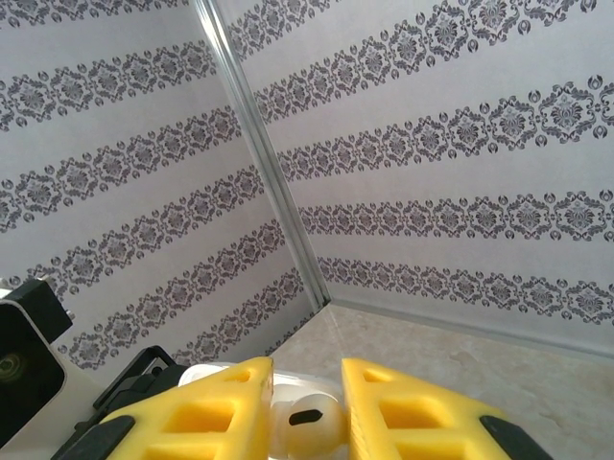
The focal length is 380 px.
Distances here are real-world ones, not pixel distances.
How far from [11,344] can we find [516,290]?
63.9cm

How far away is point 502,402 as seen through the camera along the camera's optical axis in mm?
509

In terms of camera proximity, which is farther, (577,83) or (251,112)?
(251,112)

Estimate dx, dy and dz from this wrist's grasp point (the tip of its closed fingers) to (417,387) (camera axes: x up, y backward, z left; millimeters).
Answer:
(5, 20, -21)

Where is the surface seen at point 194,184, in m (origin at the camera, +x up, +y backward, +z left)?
(0.100, -0.760, 0.228)

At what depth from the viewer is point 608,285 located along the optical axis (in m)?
0.493

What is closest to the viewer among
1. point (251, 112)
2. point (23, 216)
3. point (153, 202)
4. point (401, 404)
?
point (401, 404)

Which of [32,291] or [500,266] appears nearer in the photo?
[32,291]

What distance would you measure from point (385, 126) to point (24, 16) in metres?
0.583

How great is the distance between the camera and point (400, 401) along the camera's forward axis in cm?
7.1

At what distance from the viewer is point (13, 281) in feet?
1.878

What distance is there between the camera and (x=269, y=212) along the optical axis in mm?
880

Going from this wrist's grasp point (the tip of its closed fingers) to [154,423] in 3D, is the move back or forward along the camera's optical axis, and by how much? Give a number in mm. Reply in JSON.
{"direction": "back", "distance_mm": 31}

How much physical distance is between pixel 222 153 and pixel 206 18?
26.8 centimetres

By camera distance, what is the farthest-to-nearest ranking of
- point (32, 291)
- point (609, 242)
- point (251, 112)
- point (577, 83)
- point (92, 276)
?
point (251, 112), point (92, 276), point (609, 242), point (577, 83), point (32, 291)

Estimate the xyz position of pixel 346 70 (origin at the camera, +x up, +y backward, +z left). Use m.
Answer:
(0.271, -0.621, -0.065)

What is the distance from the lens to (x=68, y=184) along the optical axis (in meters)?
0.616

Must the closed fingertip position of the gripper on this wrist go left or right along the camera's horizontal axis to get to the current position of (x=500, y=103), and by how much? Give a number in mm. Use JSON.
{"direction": "right", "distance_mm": 249}

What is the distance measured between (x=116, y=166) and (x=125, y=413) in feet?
2.259

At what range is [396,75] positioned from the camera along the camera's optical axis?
1.850ft

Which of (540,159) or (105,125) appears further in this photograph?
(105,125)

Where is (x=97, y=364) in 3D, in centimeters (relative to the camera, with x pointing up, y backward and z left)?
(-22.8, -65.1, 36.6)

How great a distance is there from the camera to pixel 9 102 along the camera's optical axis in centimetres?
56.1

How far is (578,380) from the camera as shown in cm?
49.7

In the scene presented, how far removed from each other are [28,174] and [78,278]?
0.592 ft

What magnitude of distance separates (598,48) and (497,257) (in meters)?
0.304

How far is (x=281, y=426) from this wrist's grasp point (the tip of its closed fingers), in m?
0.013
